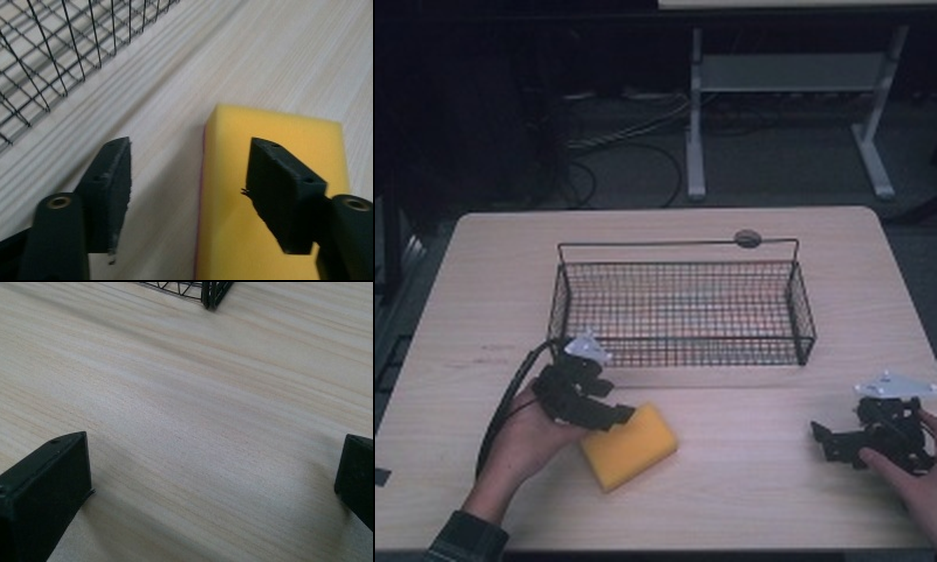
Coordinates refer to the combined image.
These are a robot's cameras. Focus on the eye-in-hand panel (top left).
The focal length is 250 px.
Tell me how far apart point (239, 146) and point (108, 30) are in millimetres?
115

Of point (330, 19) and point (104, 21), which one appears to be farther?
point (330, 19)

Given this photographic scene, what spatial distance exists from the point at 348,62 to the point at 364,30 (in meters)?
0.04

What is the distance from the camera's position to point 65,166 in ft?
0.43

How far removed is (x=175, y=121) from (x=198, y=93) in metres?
0.03

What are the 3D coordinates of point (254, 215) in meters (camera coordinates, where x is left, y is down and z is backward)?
(-0.030, 0.033, -0.113)

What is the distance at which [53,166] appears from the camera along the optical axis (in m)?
0.13

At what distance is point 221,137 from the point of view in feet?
0.42

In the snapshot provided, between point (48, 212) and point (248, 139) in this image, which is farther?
point (248, 139)

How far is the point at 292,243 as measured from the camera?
2.91 inches

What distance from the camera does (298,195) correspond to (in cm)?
7.0

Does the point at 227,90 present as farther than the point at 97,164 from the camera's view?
Yes

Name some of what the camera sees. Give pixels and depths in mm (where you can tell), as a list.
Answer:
- black wire basket (8,76)
- yellow sponge block (283,131): 135 mm

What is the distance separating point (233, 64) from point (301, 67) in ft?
0.17

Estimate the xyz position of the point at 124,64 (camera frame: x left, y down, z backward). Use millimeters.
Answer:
(40, -48, -160)

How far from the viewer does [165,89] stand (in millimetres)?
161

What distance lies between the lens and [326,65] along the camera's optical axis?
0.20 m

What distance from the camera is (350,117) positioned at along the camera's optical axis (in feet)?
0.61
